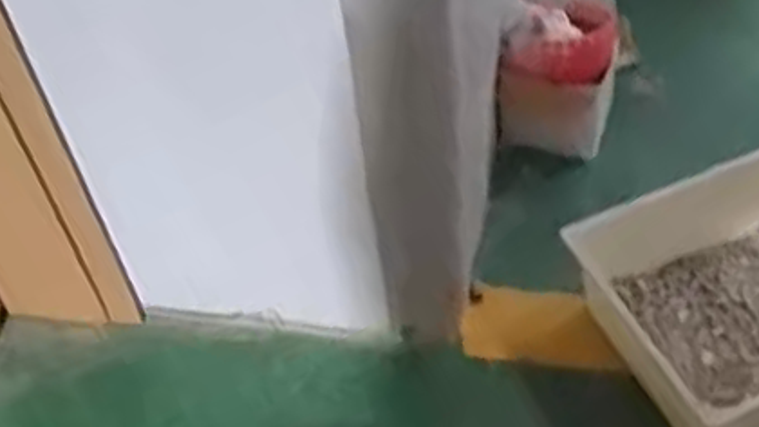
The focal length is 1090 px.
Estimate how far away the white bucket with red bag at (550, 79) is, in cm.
136.6
